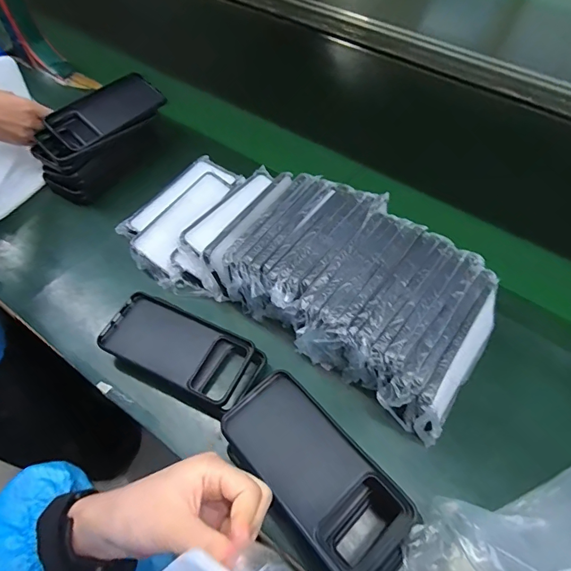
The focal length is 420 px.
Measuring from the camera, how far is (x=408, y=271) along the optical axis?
1.479 ft

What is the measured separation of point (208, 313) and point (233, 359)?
71 millimetres

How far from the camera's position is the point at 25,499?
32.8cm

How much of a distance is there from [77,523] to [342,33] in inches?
37.88

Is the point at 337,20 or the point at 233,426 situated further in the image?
the point at 337,20

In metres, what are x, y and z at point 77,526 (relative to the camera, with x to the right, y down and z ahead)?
(-0.146, 0.169, 0.296)

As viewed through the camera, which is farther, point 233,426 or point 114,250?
point 114,250

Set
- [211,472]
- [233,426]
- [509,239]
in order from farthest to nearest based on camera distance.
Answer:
[509,239], [233,426], [211,472]

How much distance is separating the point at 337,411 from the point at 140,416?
0.21 metres

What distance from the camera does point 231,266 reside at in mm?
464

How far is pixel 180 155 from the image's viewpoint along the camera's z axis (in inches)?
24.96

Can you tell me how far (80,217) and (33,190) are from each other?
0.08m

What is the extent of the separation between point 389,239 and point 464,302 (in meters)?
0.10

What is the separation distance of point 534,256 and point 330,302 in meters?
0.31

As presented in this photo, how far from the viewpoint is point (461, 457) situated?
421 millimetres

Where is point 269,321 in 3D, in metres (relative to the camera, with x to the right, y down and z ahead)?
(-0.019, 0.044, 0.512)

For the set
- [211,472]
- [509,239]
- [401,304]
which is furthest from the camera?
[509,239]

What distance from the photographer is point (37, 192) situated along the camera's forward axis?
2.059ft

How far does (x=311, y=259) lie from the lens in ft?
1.51

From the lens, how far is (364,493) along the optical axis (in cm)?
37.2

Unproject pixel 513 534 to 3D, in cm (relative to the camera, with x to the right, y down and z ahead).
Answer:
(17.9, 19.5, 33.0)

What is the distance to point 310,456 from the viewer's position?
1.201 ft

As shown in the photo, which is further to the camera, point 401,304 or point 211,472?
point 401,304
